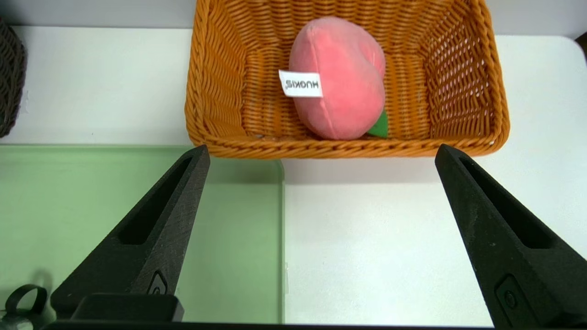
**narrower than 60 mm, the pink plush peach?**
No

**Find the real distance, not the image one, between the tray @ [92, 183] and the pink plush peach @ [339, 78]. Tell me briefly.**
Looks like 291 mm.

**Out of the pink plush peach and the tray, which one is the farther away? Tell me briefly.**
I'd go with the tray.

